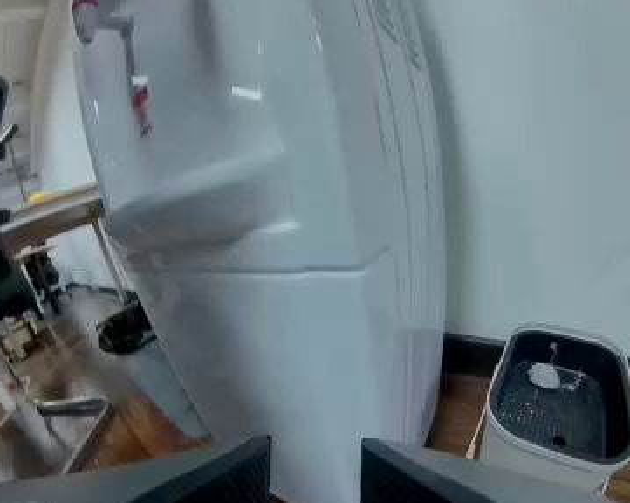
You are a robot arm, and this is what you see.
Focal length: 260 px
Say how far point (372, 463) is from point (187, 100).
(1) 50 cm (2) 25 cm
2
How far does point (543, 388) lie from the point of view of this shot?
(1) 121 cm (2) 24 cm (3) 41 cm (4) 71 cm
2
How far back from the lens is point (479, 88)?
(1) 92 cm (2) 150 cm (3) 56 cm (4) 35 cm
4
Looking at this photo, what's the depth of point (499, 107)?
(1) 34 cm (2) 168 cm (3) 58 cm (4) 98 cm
1
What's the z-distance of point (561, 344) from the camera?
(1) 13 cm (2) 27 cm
2
